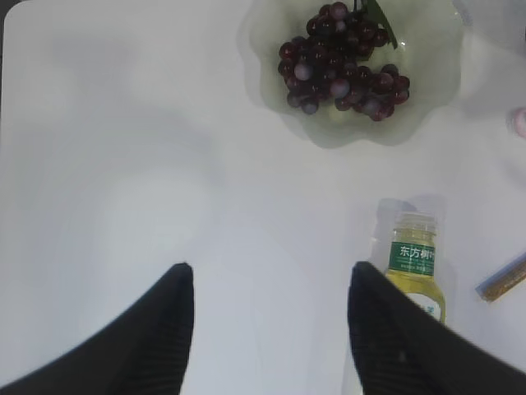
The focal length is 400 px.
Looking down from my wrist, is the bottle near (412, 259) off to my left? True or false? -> False.
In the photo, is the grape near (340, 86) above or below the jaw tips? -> The grape near (340, 86) appears above the jaw tips in the photo.
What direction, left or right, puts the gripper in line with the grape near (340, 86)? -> Going by the photo, right.
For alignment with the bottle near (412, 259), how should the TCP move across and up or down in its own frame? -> Shift 5.4 in right and 5.1 in down.
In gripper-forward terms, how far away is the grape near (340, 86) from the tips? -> About 11.4 in.
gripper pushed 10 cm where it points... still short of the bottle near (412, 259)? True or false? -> True.
